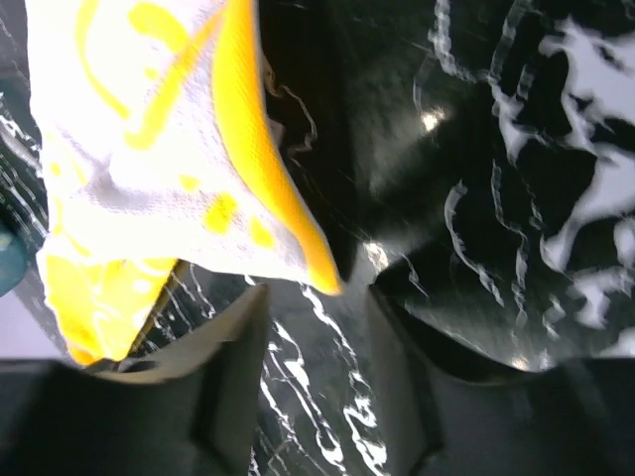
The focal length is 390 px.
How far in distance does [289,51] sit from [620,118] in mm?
88

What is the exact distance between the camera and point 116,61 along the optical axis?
6.40 inches

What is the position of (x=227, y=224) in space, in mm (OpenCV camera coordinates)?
(-37, -7, 152)

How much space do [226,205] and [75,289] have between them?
28.9cm

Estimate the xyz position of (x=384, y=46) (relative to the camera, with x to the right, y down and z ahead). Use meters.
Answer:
(0.016, -0.051, 0.101)

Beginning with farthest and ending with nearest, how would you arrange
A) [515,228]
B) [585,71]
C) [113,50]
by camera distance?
[113,50]
[515,228]
[585,71]

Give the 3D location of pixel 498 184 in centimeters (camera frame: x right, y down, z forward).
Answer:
(4.7, -1.5, 10.2)

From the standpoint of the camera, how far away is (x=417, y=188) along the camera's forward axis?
0.117m

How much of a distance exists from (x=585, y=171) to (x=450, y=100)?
0.036m

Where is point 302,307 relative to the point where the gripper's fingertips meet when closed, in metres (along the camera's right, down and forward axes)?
(-0.007, 0.012, 0.035)

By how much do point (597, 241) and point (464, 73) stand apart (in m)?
0.053

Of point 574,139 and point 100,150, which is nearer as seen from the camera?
point 574,139

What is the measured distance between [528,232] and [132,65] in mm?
159

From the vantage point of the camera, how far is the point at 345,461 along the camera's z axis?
24.2 cm

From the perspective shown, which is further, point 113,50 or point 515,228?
point 113,50

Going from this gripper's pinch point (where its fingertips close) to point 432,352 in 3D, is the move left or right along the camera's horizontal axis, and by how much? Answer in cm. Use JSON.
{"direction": "right", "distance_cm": 2.5}

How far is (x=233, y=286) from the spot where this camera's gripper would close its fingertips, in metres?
0.077

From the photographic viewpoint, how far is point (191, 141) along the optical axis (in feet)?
0.446

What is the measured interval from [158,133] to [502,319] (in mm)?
136

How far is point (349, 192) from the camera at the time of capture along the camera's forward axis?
13.3cm

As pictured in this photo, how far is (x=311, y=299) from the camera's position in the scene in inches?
6.94

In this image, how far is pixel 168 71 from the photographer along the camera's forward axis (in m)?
0.142

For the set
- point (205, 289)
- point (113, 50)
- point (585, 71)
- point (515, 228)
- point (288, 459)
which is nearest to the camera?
point (585, 71)

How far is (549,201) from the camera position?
0.097 m

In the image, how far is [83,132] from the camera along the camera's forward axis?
0.696 ft

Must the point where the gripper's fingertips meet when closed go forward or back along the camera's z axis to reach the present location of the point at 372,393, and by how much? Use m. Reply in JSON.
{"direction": "forward", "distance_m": 0.037}

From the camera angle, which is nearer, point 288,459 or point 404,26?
point 404,26
